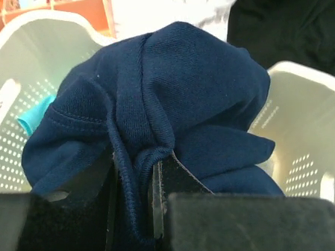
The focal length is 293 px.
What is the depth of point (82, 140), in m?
0.14
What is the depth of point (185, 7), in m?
0.55
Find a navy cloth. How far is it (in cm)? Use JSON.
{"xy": [167, 85], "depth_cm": 11.6}
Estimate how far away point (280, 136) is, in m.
0.37
